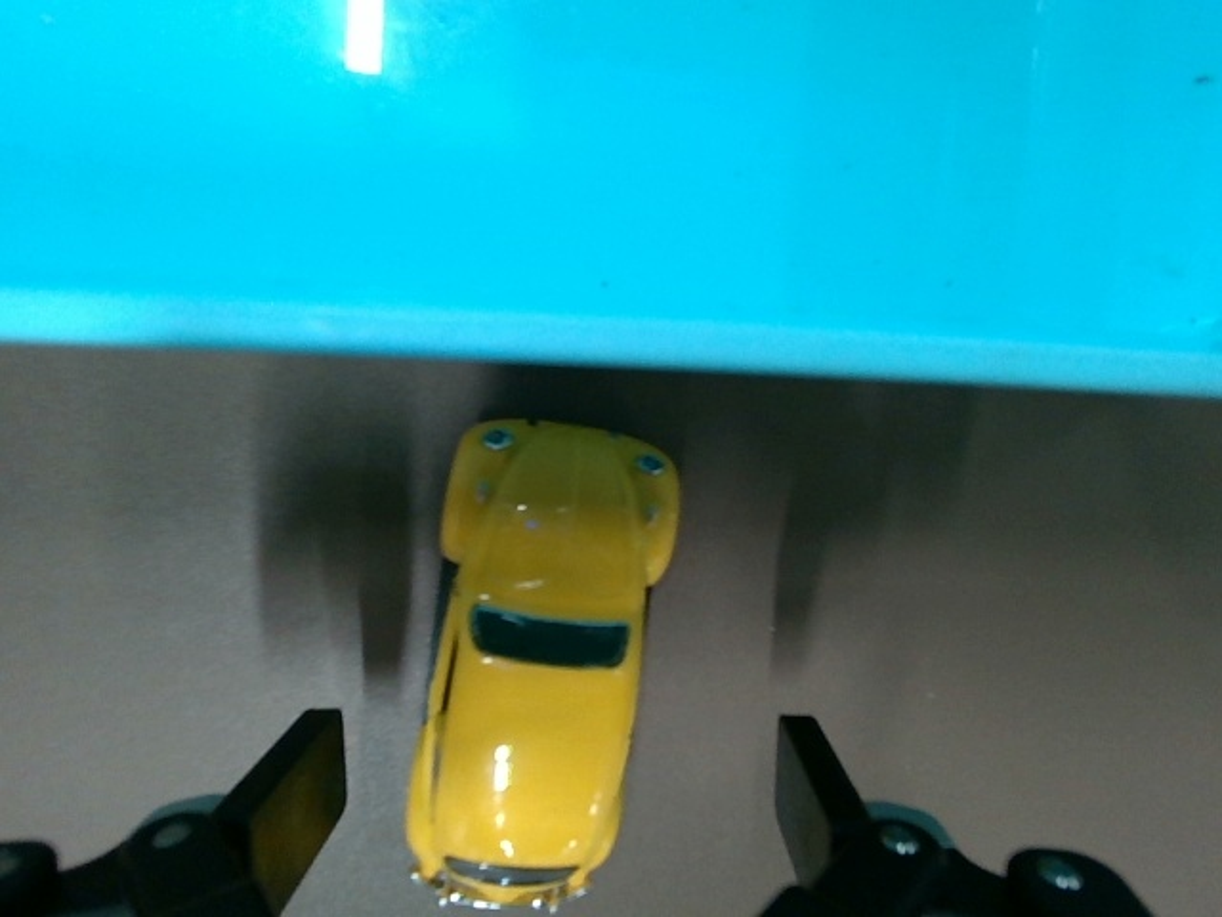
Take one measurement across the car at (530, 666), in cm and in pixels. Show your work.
Real span ≈ 3.8 cm
Opposite edges: (436, 655), (637, 680)
Span in pixels = √((637 − 436)² + (680 − 655)²) = 203 px
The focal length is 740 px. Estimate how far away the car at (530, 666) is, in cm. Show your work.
Depth = focal length × real span ÷ span in pixels = 740 × 3.8 ÷ 203 = 13.9 cm
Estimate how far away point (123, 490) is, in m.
0.160
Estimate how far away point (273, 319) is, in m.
0.157
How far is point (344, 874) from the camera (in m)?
0.179
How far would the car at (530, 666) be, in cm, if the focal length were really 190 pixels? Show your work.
Depth = focal length × real span ÷ span in pixels = 190 × 3.8 ÷ 203 = 3.6 cm
